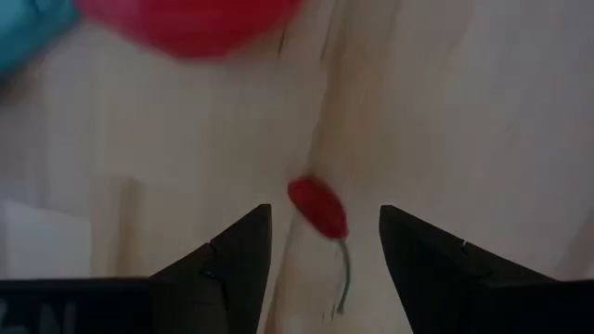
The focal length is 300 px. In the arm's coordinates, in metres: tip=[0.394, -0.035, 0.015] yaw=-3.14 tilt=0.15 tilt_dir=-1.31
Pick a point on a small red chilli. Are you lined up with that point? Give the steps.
Small red chilli: at (319, 206)
Where the gripper would land: (324, 205)
Gap right in the picture: about -0.002 m
Gap up in the picture: about 0.000 m
Picture right, in the arm's axes = (cos(yaw), sin(yaw)) = (cos(-3.14), sin(-3.14)) = (-1.000, -0.002)
Picture up, in the arm's axes = (-sin(yaw), cos(yaw)) = (0.002, -1.000)
Move = gap right * picture right + gap up * picture up = -0.002 * (-1.000, -0.002) + 0.000 * (0.002, -1.000) = (0.002, 0.000) m
Target = tip + move = (0.394, -0.035) + (0.002, 0.000) = (0.396, -0.035) m
Distance to move = sqrt(0.002^2 + 0.000^2) = 0.002 m
Lined up (within 0.02 m)? 0.002 < 0.02, so yes
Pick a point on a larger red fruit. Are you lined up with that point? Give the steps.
Larger red fruit: at (187, 22)
Where the gripper would land: (324, 205)
Gap right in the picture: about -0.041 m
Gap up in the picture: about 0.064 m
Picture right, in the arm's axes = (cos(yaw), sin(yaw)) = (cos(-3.14), sin(-3.14)) = (-1.000, -0.002)
Picture up, in the arm's axes = (-sin(yaw), cos(yaw)) = (0.002, -1.000)
Move = gap right * picture right + gap up * picture up = -0.041 * (-1.000, -0.002) + 0.064 * (0.002, -1.000) = (0.041, -0.064) m
Target = tip + move = (0.394, -0.035) + (0.041, -0.064) = (0.435, -0.099) m
Distance to move = sqrt(0.041^2 + (-0.064)^2) = 0.076 m
Lined up (within 0.02 m)? 0.076 >= 0.02, so no
